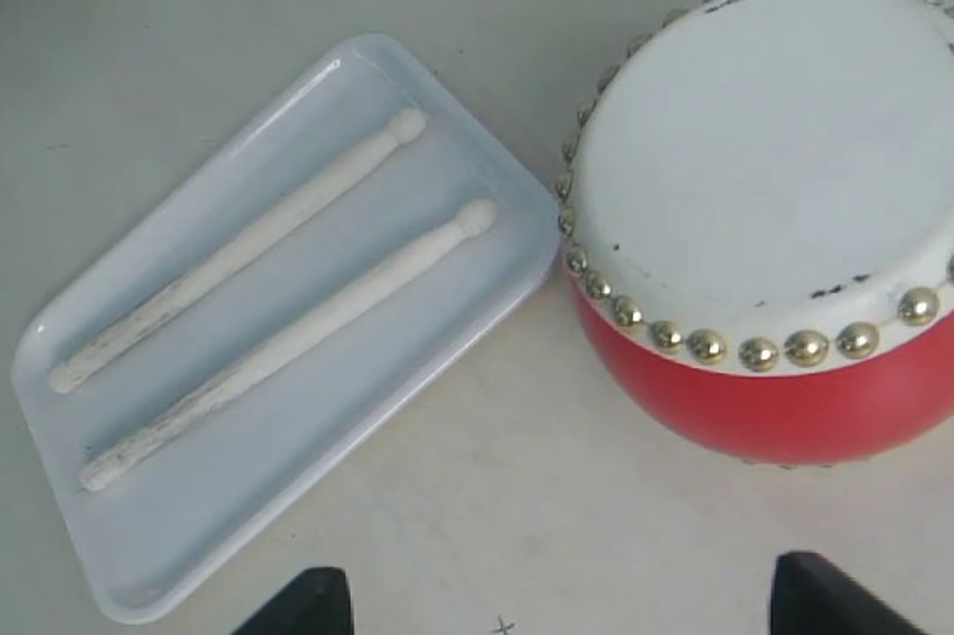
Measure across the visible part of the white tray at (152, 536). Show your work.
Physical size ≈ 26.2 cm
Opposite edges: (57, 501), (481, 127)
Size in the image = √((481 - 57)² + (501 - 127)²) = 565 px
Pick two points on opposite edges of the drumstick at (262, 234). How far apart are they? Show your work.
Physical size ≈ 22.7 cm
Opposite edges: (54, 388), (423, 116)
Size in the image = √((423 - 54)² + (388 - 116)²) = 458 px
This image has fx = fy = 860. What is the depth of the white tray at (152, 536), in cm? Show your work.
Distance = focal length × physical size / size in the image = 860 × 26.2 / 565 = 39.9 cm
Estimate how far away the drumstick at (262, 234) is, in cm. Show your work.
Distance = focal length × physical size / size in the image = 860 × 22.7 / 458 = 42.6 cm
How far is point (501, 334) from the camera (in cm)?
35.4
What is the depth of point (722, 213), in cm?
21.7
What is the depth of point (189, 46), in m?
0.495
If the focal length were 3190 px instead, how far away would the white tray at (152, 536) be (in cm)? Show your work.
Distance = focal length × physical size / size in the image = 3190 × 26.2 / 565 = 147.9 cm
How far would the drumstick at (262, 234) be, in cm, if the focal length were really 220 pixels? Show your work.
Distance = focal length × physical size / size in the image = 220 × 22.7 / 458 = 10.9 cm
